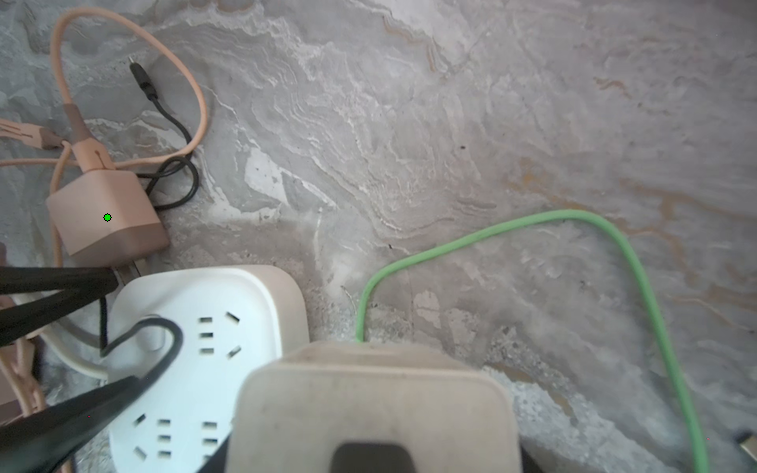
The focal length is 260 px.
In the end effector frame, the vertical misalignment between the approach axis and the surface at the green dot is 3.1 centimetres up.
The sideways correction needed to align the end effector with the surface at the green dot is 13.0 centimetres left.
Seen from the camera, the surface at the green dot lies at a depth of 13.8 centimetres.
